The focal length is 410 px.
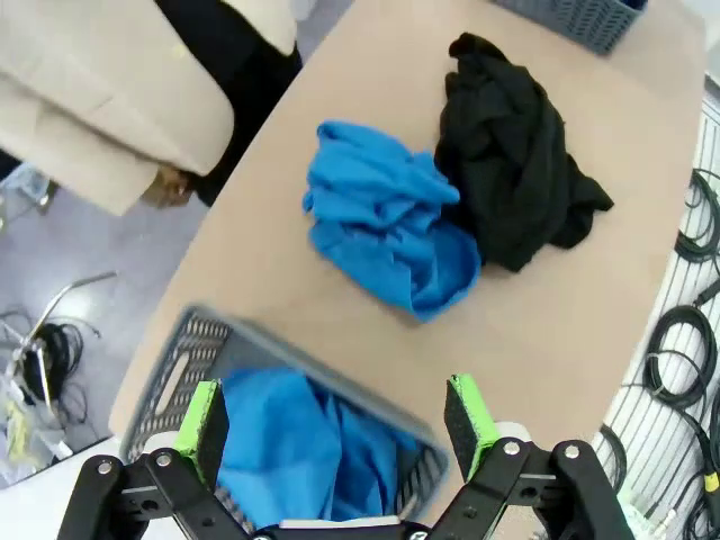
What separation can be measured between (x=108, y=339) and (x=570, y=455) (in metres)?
1.80

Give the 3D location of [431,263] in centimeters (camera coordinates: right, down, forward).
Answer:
(7.6, -0.8, 42.4)

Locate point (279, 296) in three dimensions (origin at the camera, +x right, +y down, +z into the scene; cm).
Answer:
(-9.9, 3.1, 50.3)

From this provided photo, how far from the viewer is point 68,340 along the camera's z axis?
1.50 metres

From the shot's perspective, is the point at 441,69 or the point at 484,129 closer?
the point at 484,129

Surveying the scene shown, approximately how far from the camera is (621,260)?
0.46m

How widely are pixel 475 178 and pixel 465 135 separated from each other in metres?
0.05

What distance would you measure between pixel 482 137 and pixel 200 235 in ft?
1.24

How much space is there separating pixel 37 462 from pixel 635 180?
225.6 cm

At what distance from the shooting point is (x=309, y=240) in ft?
1.67

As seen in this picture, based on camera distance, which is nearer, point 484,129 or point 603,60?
point 484,129

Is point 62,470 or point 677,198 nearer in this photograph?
point 677,198

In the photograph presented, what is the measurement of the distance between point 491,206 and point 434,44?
0.30 meters

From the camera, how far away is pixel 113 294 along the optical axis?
1.50 m

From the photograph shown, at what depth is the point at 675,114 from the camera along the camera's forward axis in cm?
47.6

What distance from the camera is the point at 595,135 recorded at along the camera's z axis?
488mm

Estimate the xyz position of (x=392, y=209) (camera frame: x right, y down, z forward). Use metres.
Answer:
(0.031, -0.059, 0.387)

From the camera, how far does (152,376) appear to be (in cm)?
38.0

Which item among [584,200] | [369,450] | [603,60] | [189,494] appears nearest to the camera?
[189,494]

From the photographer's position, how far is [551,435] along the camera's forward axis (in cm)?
44.4

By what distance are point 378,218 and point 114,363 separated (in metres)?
1.57

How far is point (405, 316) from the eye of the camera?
0.48m

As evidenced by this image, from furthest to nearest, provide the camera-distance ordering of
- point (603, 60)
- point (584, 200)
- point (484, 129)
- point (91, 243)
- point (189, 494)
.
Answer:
point (91, 243) → point (603, 60) → point (584, 200) → point (484, 129) → point (189, 494)
